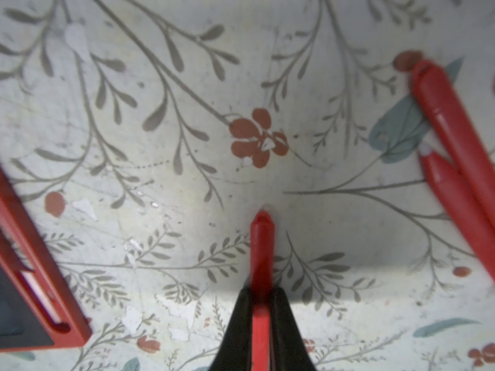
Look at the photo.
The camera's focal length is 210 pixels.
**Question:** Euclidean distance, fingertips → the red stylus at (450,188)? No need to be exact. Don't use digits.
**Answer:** Eight centimetres.

